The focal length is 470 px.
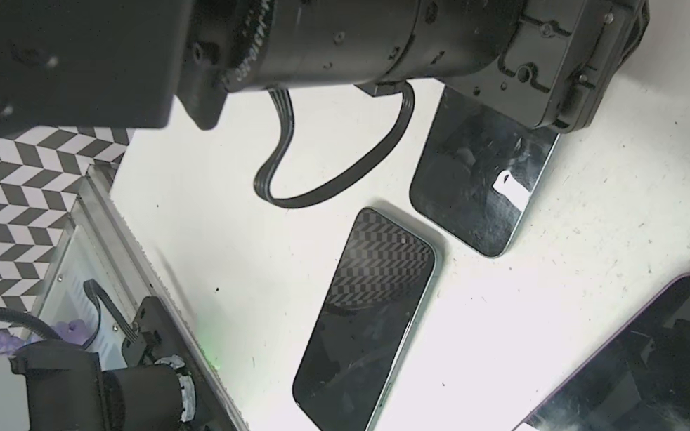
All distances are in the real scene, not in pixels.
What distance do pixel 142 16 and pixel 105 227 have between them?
1.736 ft

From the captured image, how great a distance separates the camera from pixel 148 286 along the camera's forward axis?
0.491 metres

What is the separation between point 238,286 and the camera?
0.406 m

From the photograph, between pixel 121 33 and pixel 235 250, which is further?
pixel 235 250

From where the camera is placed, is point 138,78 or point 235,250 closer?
point 138,78

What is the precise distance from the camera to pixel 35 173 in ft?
1.906

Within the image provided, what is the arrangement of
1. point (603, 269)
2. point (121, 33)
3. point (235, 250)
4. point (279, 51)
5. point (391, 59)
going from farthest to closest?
point (235, 250) > point (603, 269) > point (391, 59) > point (279, 51) > point (121, 33)

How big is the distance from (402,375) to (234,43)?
23.4cm

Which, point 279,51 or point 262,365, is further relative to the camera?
point 262,365

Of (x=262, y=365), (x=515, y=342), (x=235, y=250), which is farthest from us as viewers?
(x=235, y=250)

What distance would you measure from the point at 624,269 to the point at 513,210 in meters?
0.062

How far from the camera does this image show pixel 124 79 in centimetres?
9.4

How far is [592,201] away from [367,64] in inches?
6.34

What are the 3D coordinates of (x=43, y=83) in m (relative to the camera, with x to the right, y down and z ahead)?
(-0.053, -0.022, 0.088)

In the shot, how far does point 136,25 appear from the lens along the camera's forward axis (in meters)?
0.088

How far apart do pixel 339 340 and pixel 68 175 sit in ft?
1.480

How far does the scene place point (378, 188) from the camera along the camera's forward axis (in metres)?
0.322

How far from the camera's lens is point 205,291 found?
43.4 cm

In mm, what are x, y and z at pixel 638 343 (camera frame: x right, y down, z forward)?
(138, 56, 208)

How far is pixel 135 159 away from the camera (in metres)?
0.539

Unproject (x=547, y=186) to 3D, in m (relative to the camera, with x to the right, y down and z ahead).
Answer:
(0.113, -0.015, 0.249)

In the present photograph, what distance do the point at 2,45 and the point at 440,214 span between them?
0.236m

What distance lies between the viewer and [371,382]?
306mm
